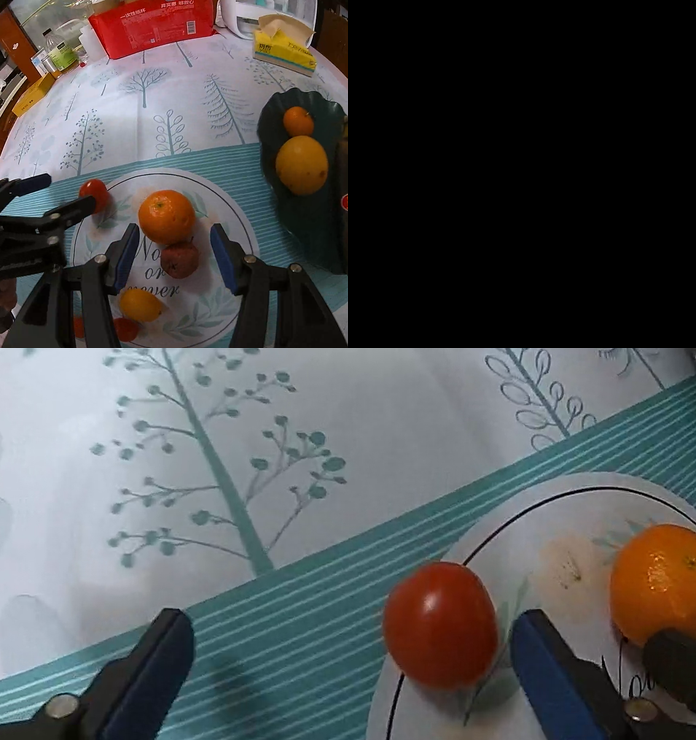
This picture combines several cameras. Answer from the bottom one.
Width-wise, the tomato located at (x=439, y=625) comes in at 3.1 centimetres.
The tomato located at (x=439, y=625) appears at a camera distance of 11.1 centimetres.
